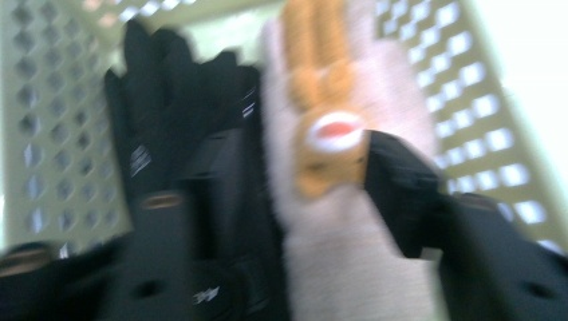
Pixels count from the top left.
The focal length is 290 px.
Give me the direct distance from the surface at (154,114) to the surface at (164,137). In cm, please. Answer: 1.6 cm
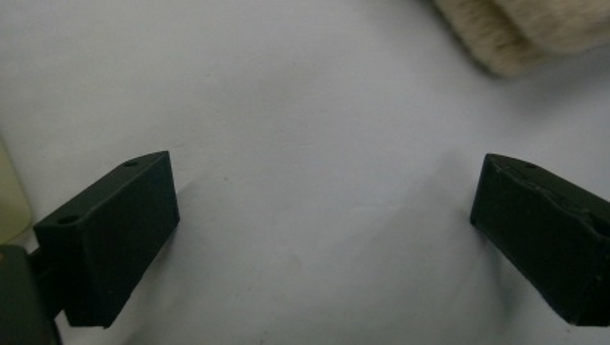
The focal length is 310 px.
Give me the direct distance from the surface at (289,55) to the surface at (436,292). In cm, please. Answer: 10.1 cm
